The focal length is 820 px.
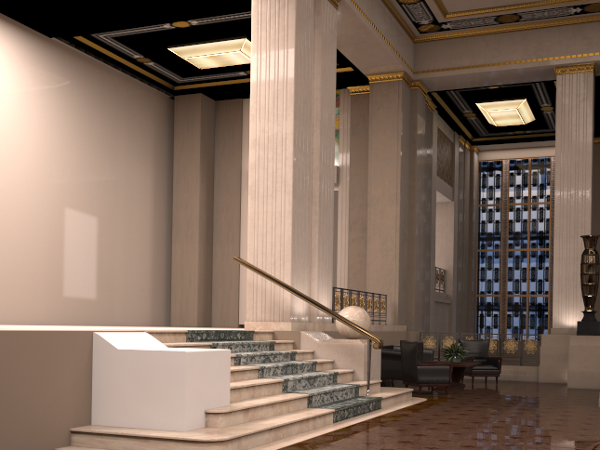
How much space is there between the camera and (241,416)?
7251mm

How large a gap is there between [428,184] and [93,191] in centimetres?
770

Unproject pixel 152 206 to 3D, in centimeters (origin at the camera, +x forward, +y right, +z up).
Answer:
(1881, -336, 40)

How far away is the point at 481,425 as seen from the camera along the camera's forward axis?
8665 mm

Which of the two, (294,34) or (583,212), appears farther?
(583,212)

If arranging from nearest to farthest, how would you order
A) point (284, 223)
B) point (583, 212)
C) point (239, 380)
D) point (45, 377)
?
point (45, 377) < point (239, 380) < point (284, 223) < point (583, 212)

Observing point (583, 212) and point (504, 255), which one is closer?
point (583, 212)

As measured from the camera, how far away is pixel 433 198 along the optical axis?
2007cm

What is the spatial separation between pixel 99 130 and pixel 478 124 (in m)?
10.3

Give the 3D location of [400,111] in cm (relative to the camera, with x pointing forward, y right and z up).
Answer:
(1744, 209, 234)

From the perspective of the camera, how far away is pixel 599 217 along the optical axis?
2270cm

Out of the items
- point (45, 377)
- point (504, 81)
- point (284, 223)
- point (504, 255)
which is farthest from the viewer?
point (504, 255)

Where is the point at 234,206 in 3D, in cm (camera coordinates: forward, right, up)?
(1942, -153, 41)

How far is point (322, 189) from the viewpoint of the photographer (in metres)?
13.0

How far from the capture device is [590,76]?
1677 centimetres

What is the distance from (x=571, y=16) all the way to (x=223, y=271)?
9.19 meters

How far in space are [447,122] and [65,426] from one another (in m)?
16.6

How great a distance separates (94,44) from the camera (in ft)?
54.4

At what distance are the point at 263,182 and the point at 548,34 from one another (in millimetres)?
8077

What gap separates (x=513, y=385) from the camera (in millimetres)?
15093

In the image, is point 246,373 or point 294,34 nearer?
point 246,373

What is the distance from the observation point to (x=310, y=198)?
12470mm

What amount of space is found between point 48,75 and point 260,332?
7430 mm
